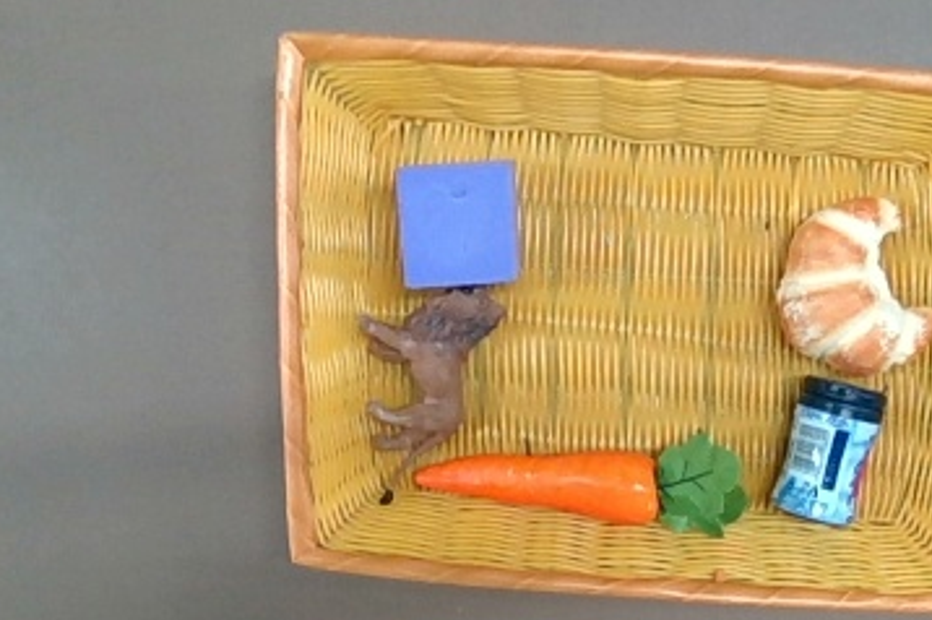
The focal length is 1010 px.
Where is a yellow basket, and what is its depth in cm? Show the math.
Position in the image: (670, 168)
Edge pixels: (630, 596), (662, 55)
Span in the image = sqrt((662 - 630)^2 + (596 - 55)^2) = 542 px
True span: about 27.9 cm
Depth = focal length * true span / span in the image = 1010 * 27.9 / 542 = 52.0 cm
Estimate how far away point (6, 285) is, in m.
0.584
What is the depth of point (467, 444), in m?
0.590
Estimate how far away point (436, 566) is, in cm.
53.9
